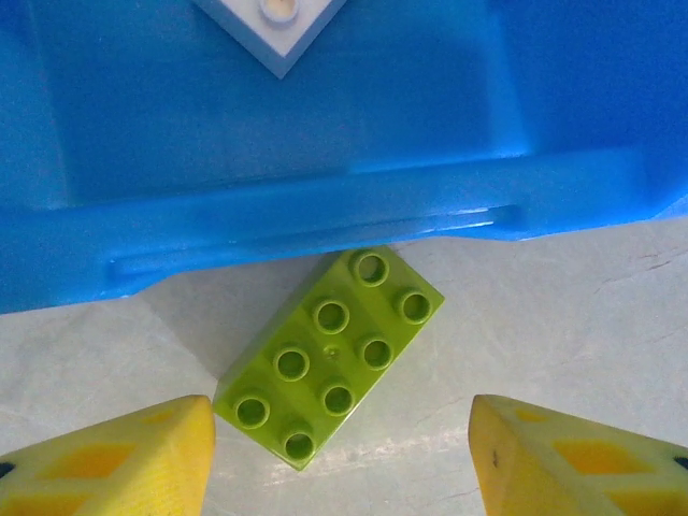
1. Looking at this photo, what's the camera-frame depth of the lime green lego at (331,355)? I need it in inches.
Somewhere near 4.5 inches.
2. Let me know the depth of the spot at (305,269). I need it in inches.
I'd say 5.1 inches.
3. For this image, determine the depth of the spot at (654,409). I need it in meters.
Looks like 0.157 meters.
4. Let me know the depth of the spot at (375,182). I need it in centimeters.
Looks like 7.6 centimeters.
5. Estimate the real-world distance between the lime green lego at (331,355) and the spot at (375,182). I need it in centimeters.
~5.5 centimeters
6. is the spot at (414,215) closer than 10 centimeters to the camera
Yes.
